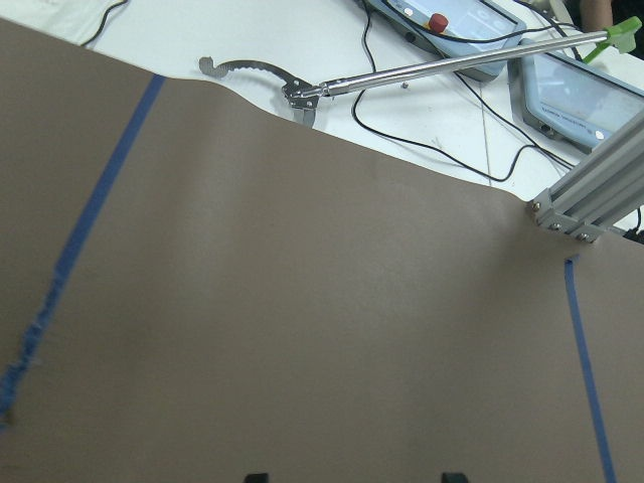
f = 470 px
Query: What is the distance between the camera and the spot at 15,41? Answer in a sentence.
Result: The spot at 15,41 sits about 0.368 meters away.
Query: Which is closest to the camera between the spot at 412,66 and the spot at 6,396? Answer in a sentence.
Result: The spot at 6,396 is in front.
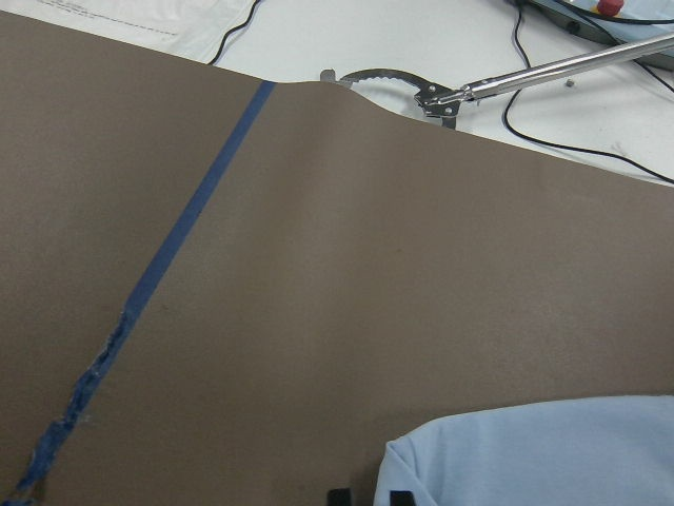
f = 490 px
Query: What is the distance between the camera and the spot at 558,189? Answer in a sentence.
Result: The spot at 558,189 sits about 0.326 meters away.
Query: Which is closest to the camera between the spot at 160,359 and the spot at 112,108? Answer in a sentence.
Result: The spot at 160,359 is in front.
